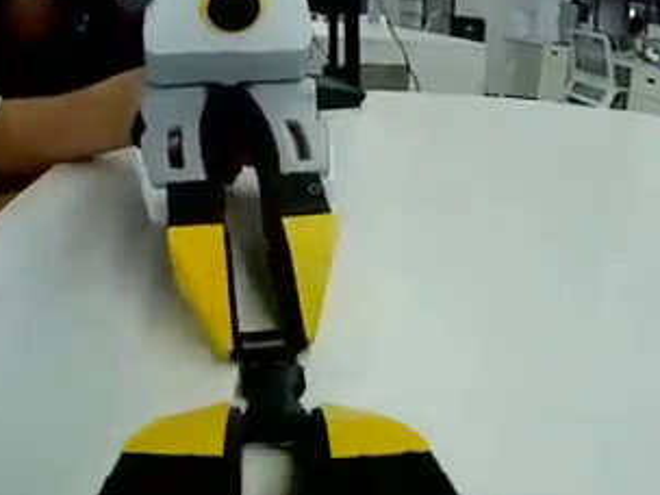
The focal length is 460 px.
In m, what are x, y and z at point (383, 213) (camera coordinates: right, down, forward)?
(0.031, -0.019, 0.261)

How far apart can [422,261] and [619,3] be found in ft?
19.515

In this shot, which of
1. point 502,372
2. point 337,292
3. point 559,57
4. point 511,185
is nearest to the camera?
point 502,372

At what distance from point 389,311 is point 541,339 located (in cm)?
6.3

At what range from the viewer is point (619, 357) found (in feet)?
0.499

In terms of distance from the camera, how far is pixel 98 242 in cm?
22.2

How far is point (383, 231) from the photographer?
0.794 feet

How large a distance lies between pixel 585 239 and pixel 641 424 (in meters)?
0.138

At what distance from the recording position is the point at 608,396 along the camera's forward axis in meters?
0.135

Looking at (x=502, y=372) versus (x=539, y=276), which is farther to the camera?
(x=539, y=276)

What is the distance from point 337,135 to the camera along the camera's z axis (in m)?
0.406

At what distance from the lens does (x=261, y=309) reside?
18.5 cm

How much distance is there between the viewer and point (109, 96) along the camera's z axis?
1.092 feet

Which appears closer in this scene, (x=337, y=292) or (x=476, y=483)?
(x=476, y=483)

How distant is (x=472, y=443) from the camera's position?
0.123 metres

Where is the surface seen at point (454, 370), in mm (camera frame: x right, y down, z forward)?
(44, 43, 152)

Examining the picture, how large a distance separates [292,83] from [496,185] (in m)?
0.177

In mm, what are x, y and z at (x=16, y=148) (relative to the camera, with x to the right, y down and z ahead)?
(-271, -83, 323)

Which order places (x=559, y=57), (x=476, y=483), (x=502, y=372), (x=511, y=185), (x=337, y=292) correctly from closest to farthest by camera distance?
1. (x=476, y=483)
2. (x=502, y=372)
3. (x=337, y=292)
4. (x=511, y=185)
5. (x=559, y=57)

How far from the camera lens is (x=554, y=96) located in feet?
11.109

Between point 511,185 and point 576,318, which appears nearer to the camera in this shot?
point 576,318

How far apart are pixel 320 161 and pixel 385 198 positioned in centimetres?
9.2

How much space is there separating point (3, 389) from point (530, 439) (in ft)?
0.590
